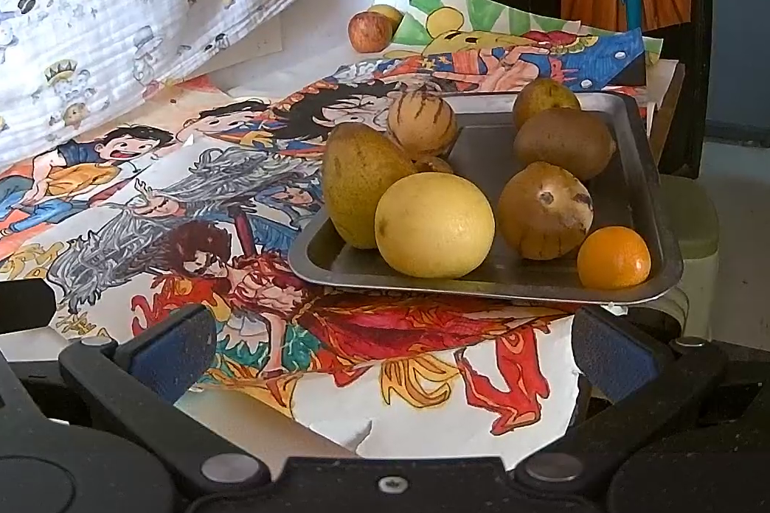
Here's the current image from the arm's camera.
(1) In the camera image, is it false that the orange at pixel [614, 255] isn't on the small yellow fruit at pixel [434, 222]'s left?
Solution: No.
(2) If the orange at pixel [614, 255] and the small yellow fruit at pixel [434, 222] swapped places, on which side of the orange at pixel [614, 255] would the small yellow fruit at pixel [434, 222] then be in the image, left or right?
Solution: Right.
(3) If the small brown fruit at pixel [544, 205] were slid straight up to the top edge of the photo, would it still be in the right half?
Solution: Yes.
